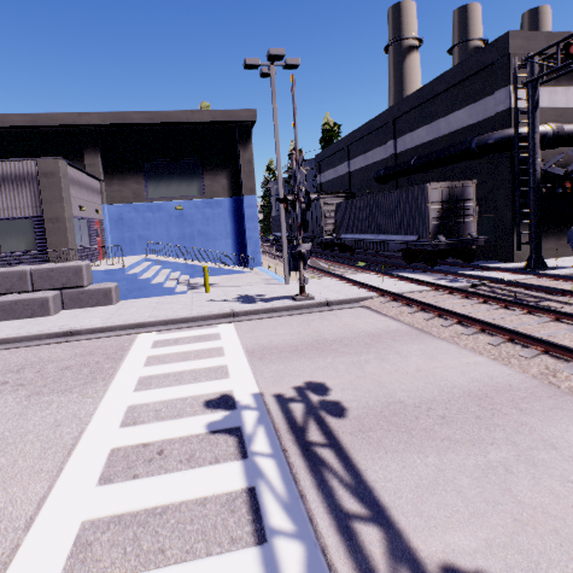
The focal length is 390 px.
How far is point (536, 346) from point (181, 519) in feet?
23.3

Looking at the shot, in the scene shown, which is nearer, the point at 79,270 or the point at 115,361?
the point at 115,361

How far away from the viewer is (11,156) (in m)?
22.9

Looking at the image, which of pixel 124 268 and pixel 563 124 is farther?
pixel 563 124

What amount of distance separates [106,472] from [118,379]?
3.41 metres

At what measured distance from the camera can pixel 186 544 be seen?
12.7 ft

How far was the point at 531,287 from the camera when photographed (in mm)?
13255

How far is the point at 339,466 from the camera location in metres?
4.93

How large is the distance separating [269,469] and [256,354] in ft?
14.5

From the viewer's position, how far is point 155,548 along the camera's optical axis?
3848 millimetres

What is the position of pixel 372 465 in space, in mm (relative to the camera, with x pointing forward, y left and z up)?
(4924, -1030, -2156)

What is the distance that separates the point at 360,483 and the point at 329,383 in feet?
9.20

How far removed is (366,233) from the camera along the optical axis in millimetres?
24744

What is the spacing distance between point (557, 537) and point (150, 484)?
4223 millimetres

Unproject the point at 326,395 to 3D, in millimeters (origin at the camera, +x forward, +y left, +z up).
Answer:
(6891, -674, -1860)

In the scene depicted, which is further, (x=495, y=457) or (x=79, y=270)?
(x=79, y=270)

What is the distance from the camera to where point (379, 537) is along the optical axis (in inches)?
152

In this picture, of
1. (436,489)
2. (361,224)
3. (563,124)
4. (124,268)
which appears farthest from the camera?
(361,224)

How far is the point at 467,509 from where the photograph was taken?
163 inches

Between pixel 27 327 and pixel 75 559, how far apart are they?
11000mm

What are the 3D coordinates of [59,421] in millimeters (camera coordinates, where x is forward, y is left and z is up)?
(6491, 3810, -2243)

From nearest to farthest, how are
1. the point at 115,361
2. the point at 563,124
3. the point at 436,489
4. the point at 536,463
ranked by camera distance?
the point at 436,489, the point at 536,463, the point at 115,361, the point at 563,124

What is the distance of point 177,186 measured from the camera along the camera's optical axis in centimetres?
2582
